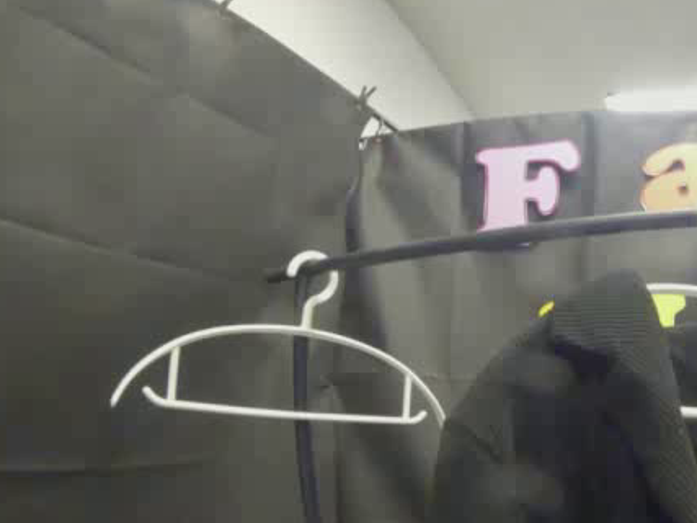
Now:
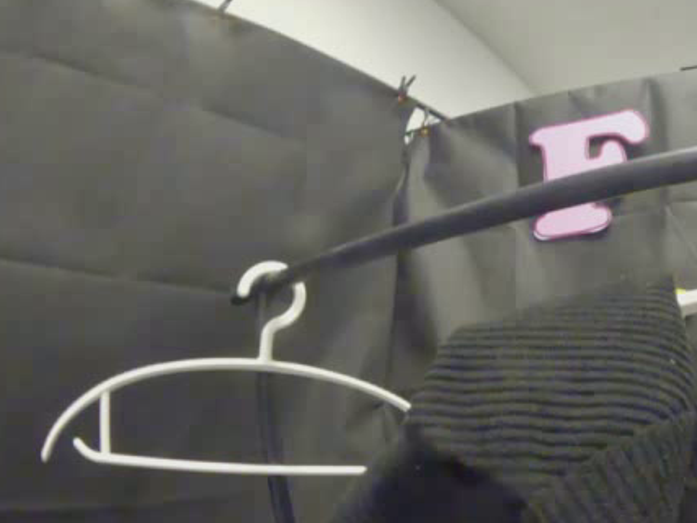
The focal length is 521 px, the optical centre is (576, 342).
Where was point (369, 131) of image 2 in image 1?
[331, 135]
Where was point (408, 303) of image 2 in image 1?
[357, 298]
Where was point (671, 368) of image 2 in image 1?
[646, 318]
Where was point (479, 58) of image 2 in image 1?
[422, 67]
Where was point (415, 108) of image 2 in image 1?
[371, 117]
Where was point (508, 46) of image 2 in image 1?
[449, 57]
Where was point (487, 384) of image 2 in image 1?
[578, 319]
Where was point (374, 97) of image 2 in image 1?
[339, 104]
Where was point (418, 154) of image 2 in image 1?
[371, 161]
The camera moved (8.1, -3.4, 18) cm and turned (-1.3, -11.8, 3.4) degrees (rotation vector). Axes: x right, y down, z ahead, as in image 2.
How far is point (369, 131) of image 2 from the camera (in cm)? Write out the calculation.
Match in image 1: (331, 135)
Lens distortion: too large to triangulate
Depth: about 124.4 cm
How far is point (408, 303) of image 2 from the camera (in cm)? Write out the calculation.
Match in image 1: (357, 298)
Lens distortion: too large to triangulate
Depth: about 121.4 cm
